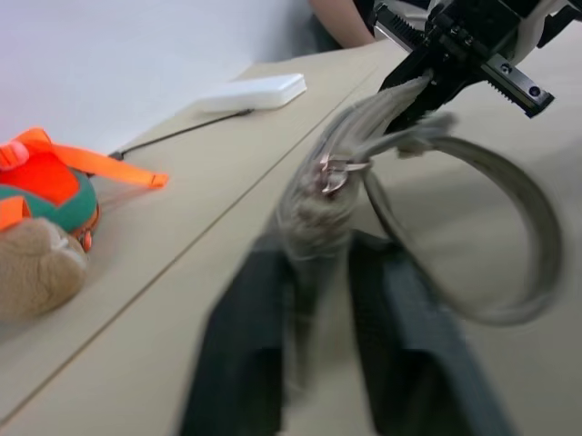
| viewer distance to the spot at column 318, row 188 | 2.8 inches |
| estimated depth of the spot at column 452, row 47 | 7.0 inches |
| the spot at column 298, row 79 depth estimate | 20.4 inches |
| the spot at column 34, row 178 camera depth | 13.4 inches |
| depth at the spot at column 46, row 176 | 13.5 inches |
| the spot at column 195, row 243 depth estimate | 11.2 inches |
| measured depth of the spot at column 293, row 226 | 2.9 inches |
